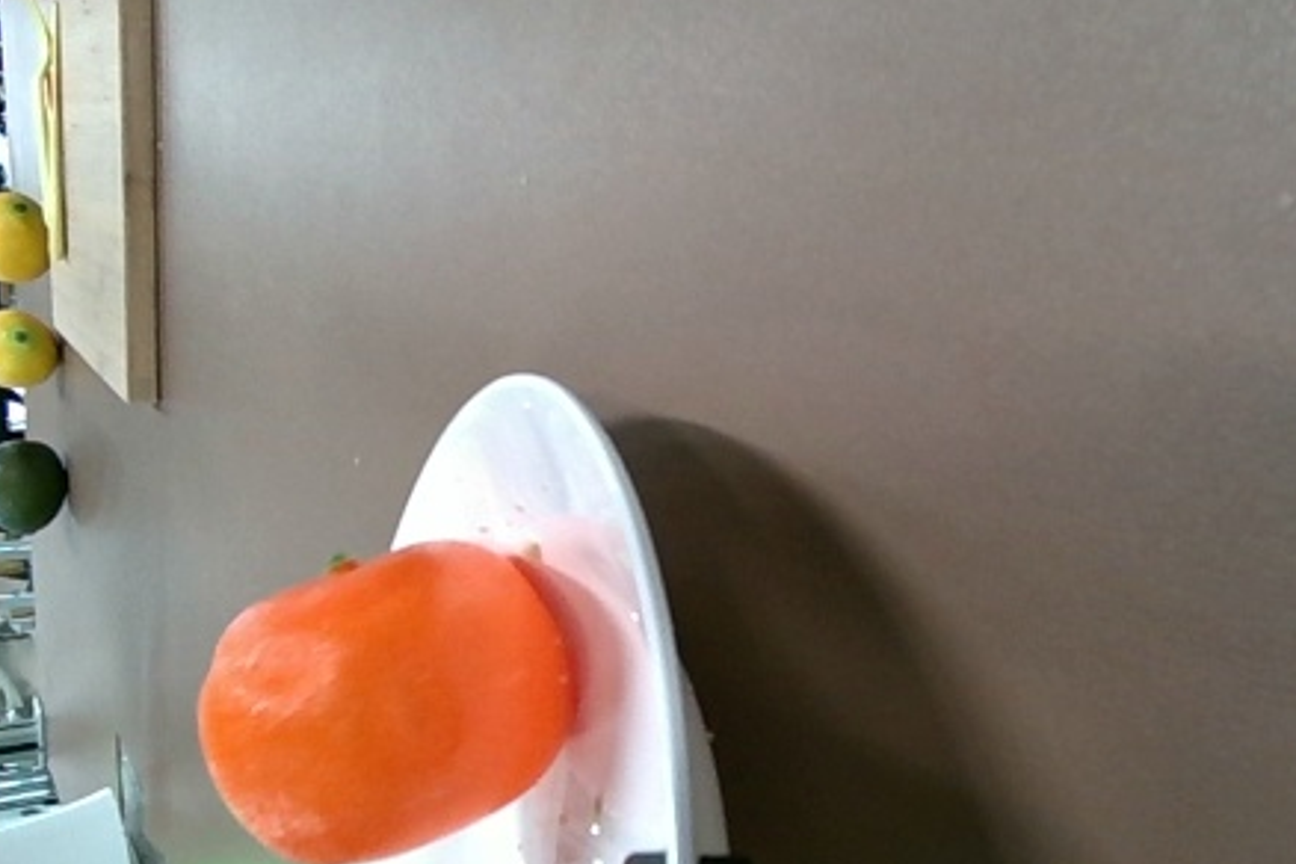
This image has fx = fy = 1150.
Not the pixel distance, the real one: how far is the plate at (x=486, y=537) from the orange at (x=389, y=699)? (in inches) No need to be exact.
2 in.
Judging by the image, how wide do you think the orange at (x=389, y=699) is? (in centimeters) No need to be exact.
7 cm.
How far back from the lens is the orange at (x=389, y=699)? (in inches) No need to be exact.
8 in.
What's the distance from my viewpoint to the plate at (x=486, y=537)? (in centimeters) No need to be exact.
25 cm.
